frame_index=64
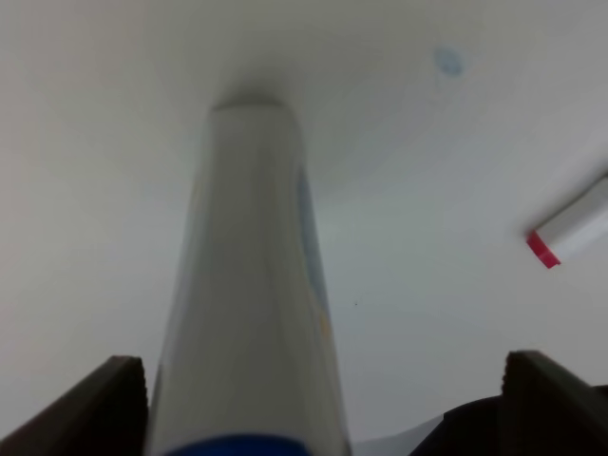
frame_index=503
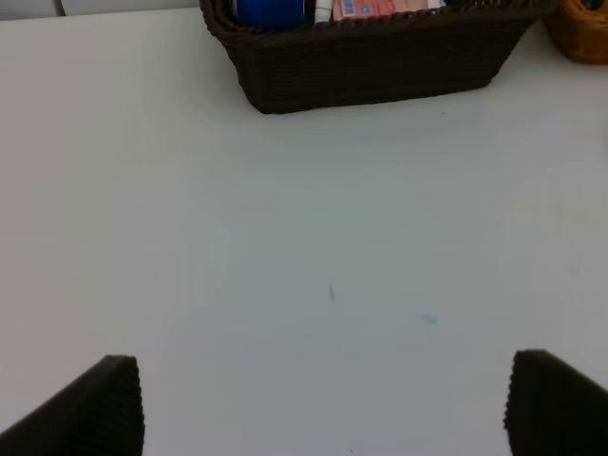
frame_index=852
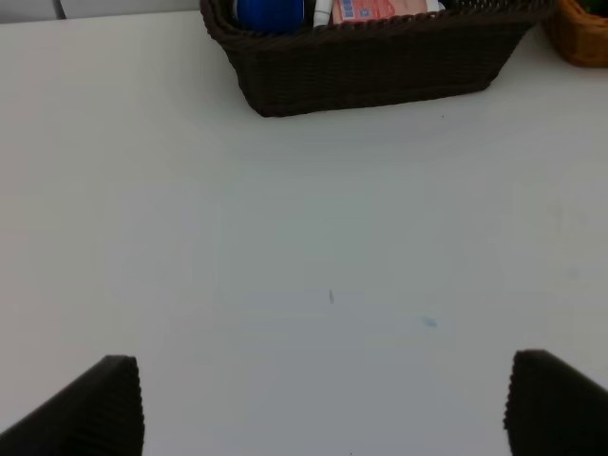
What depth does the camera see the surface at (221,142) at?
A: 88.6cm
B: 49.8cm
B

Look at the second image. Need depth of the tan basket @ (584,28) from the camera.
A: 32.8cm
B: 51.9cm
B

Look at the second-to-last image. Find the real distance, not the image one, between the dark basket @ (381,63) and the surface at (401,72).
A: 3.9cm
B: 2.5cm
B

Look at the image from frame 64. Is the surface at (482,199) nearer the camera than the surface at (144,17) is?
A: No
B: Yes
A

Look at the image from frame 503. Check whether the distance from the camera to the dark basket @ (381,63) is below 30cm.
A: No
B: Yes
A

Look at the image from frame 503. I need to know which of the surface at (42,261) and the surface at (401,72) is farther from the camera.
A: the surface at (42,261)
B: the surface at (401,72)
B

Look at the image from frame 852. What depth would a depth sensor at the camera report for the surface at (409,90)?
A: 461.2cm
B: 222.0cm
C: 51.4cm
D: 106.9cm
C

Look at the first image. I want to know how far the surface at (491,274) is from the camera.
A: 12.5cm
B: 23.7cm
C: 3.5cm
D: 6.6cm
B

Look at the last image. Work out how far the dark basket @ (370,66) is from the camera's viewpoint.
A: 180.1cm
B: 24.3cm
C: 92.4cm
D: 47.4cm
D

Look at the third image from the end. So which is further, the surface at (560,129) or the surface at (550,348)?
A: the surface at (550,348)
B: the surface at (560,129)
A

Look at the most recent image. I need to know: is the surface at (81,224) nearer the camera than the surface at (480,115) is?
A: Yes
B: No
A

